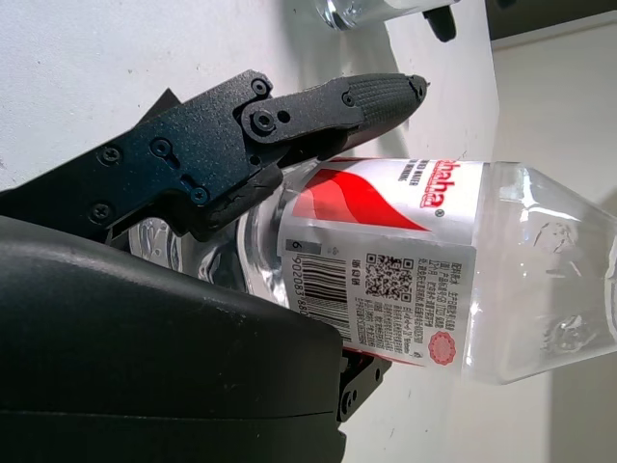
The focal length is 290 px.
**Give me the range from the camera to the surface at 423,259.**
7.9 cm

**How far away does the surface at 217,123 sit from the point where this was shot?**
7.3 cm

**When you look at this photo, can you tell me which of the two, the surface at 116,299 or the surface at 223,146, is positioned farther away from the camera that took it?**
The surface at 223,146

**Quick one: depth of the surface at 384,261?**
8.2 cm

**I need to know which is nearer the camera, the surface at 424,258 or the surface at 105,301.**
The surface at 105,301

**dist the surface at 223,146 to the surface at 217,123?**
0.6 cm

**Could you tell me how far apart the surface at 384,261 and the surface at 116,299 really are?**
6.4 cm

